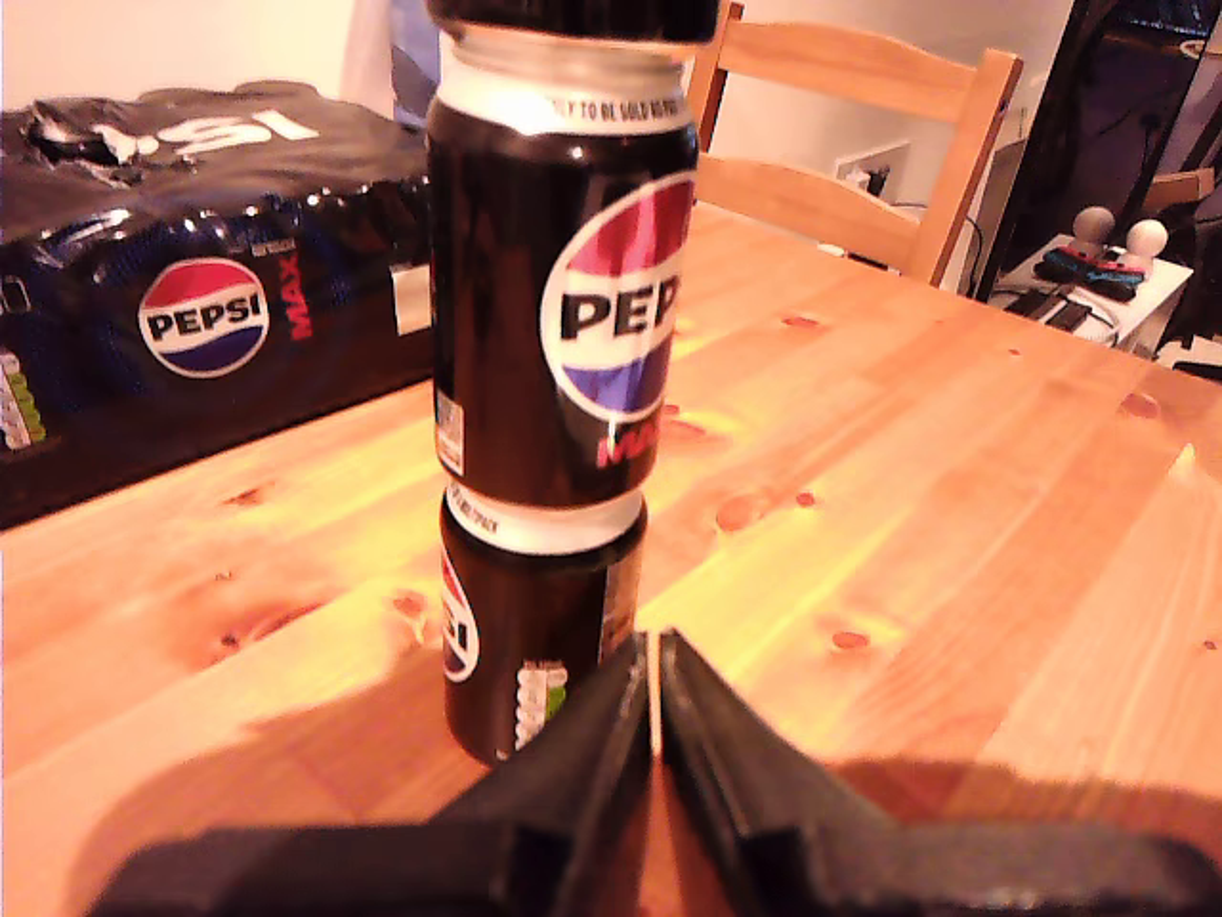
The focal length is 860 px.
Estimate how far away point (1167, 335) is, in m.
2.478
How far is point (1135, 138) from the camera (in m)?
2.569
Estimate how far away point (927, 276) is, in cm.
80.8
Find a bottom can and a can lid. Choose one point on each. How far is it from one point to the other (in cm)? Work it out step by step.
Bottom can: at (537, 581), depth ≈ 24.7 cm
Can lid: at (524, 530), depth ≈ 23.9 cm
Gap across the image ≈ 1.6 cm
Depth gap = 24.7 − 23.9 = 0.8 cm
Total distance = √(gap across the image² + depth gap²) = √(1.6² + 0.8²) = 1.8 cm
